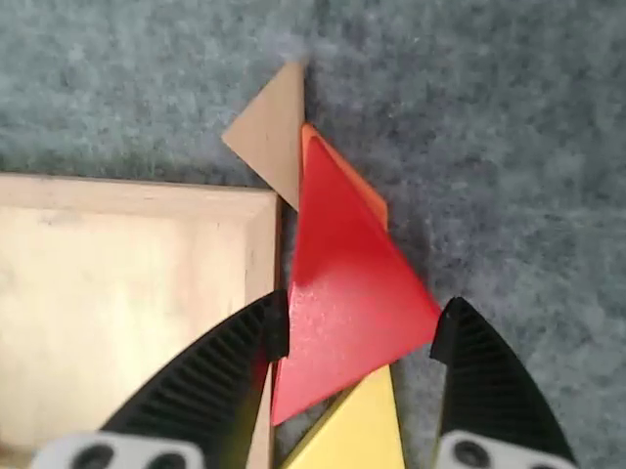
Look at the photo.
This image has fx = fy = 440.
camera to point (x=332, y=428) longer than camera to the tan triangle at (x=271, y=138)? Answer yes or no. -> yes
Next: point (x=419, y=39) or the yellow triangle at (x=357, y=435), which is closer to the camera? -> point (x=419, y=39)
Quick one: depth of the red triangle at (x=342, y=293) (m)? -> 0.136
